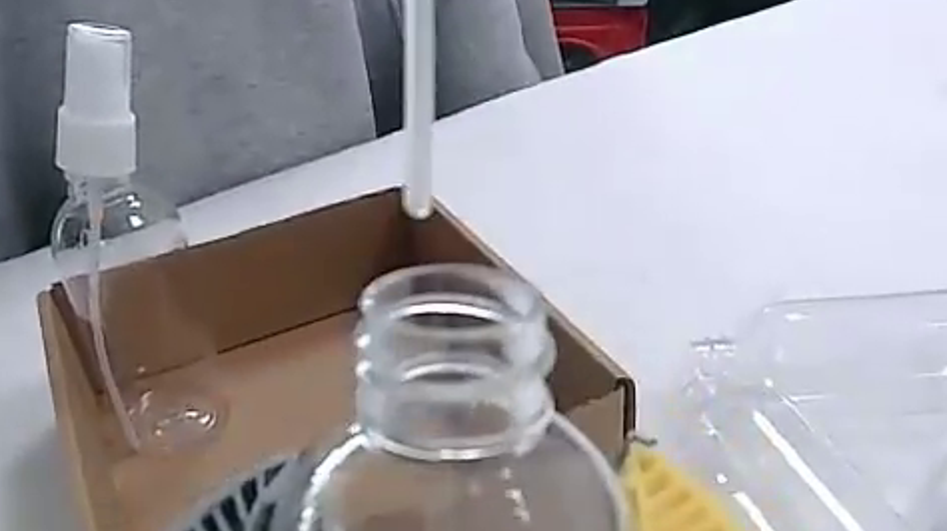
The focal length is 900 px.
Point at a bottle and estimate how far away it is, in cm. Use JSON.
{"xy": [114, 222], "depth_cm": 28.3}
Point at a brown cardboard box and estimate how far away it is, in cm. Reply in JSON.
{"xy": [274, 290], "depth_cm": 36.7}
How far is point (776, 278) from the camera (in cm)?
37.3
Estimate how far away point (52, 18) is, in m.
0.44
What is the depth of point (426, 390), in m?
0.12
